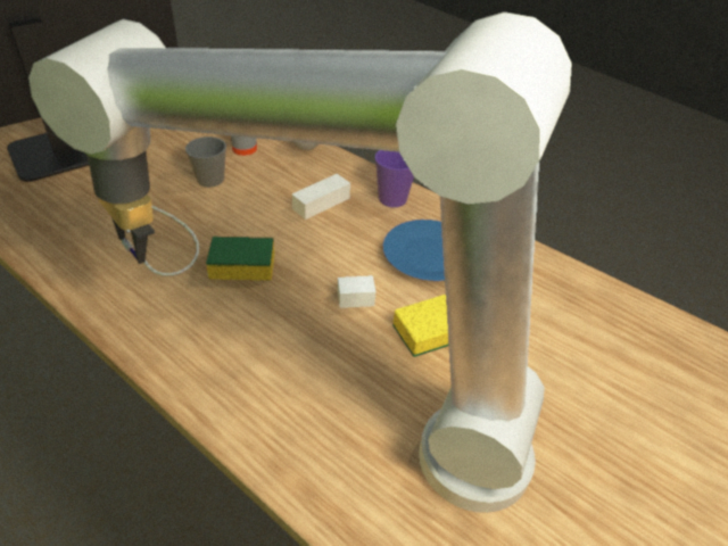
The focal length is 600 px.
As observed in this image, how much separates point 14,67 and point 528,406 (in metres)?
1.091

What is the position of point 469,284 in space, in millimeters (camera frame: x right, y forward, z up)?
(93, 547, -11)

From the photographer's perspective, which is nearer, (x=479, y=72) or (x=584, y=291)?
(x=479, y=72)

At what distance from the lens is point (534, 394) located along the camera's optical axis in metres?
0.707

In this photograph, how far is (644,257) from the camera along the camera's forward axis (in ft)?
8.413

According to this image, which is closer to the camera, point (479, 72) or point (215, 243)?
point (479, 72)

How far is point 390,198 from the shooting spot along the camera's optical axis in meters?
1.154

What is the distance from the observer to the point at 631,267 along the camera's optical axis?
2.513 m

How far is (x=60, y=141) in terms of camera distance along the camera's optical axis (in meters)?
1.217

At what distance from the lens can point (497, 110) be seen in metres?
0.417

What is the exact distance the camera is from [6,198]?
113.6 cm

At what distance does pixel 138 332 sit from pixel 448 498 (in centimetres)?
51.3

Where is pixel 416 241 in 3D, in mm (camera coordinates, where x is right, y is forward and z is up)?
(94, 1094, 56)

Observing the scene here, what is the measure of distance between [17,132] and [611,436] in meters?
1.322

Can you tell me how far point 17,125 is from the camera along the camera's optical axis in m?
1.334

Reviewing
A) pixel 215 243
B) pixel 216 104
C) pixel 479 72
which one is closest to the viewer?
pixel 479 72

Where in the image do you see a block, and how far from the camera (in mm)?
(356, 291), 951 mm

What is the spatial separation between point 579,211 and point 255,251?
213.1cm
